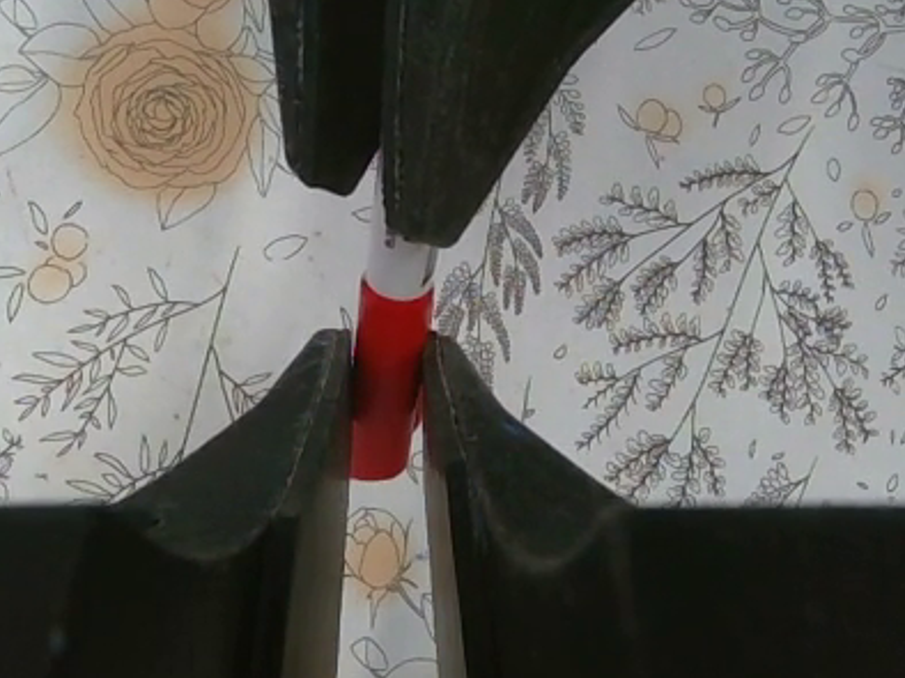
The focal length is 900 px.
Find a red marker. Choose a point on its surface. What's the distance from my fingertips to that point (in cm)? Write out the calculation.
Where the fingertips would meet: pixel (387, 349), depth ≈ 14.9 cm
Red marker: pixel (396, 306), depth ≈ 13.5 cm
Forward = object depth - fingertip depth = 13.5 - 14.9 = -1.4 cm
Right of the fingertips ≈ 0.1 cm
Down from the fingertips ≈ -0.8 cm
Straight-line distance = √(forward² + right² + down²) = √((-1.4)² + 0.1² + (-0.8)²) = 1.6 cm
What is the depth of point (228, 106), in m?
0.218
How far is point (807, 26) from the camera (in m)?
0.258
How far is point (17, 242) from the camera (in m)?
0.204
